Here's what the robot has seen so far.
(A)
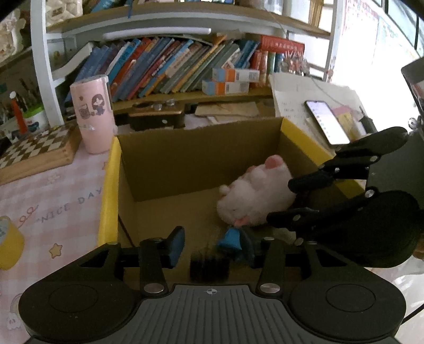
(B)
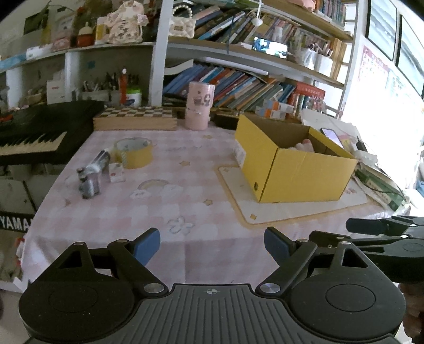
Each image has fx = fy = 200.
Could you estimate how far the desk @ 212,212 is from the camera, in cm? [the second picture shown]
33.9cm.
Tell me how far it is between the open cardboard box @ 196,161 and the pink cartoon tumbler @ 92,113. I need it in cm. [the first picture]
25.0cm.
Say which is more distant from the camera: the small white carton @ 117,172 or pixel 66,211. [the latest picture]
The small white carton @ 117,172.
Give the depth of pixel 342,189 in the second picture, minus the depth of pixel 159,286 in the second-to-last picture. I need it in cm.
35.4cm.
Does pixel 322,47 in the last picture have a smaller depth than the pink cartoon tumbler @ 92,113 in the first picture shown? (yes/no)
No.
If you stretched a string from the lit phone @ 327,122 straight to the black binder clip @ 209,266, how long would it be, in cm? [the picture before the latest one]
44.4cm.
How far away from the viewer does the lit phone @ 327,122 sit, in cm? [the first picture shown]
43.0cm.
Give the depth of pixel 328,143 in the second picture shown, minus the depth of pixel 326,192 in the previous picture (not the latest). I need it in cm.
25.3cm.
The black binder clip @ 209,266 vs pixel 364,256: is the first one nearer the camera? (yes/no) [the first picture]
No.
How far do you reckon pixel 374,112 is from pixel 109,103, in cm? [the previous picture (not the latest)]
177.3cm.
